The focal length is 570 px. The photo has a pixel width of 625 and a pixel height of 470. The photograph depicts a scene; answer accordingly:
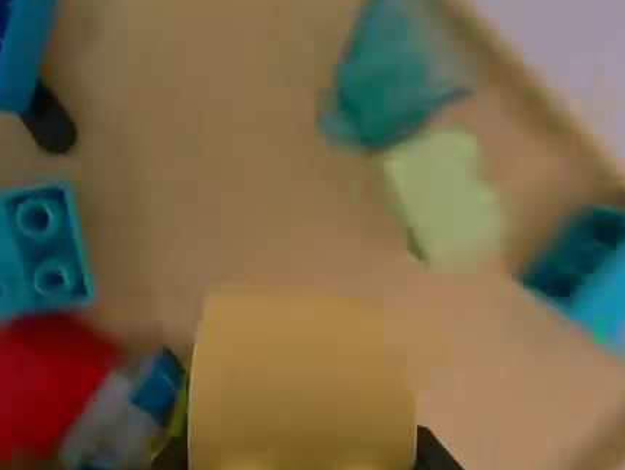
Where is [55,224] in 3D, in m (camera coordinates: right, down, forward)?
(-0.064, -0.003, 0.140)

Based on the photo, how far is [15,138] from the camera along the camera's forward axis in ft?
0.52

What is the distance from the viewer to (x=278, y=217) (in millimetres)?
165

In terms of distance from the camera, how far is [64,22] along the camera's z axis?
153 millimetres

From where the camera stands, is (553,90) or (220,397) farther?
(553,90)

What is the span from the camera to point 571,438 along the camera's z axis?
7.16 inches

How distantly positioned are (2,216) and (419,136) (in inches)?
4.10

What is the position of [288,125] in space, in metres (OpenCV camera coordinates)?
(-0.007, -0.031, 0.161)

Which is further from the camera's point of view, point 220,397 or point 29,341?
point 29,341

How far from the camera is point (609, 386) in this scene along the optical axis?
0.589ft

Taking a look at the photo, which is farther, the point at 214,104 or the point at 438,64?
the point at 214,104

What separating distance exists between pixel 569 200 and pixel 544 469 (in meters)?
0.09

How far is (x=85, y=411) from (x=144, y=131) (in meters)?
0.08

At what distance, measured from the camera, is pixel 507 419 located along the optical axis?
18.0 cm

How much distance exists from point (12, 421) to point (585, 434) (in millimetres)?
171

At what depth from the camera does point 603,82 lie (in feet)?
0.55

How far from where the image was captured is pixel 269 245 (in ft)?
0.55

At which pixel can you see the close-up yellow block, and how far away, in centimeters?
(304, 389), 7.9 centimeters
